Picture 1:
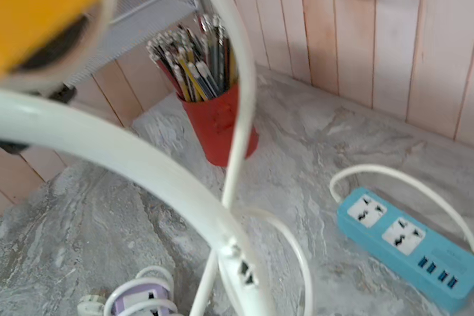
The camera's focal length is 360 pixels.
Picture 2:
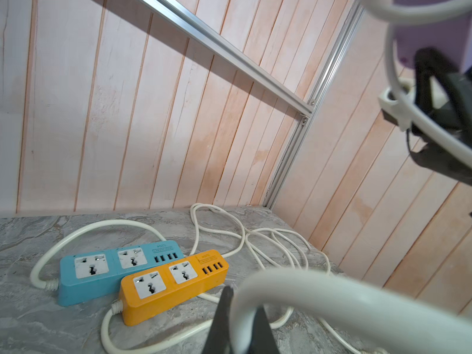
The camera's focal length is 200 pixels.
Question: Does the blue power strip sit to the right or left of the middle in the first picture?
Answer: right

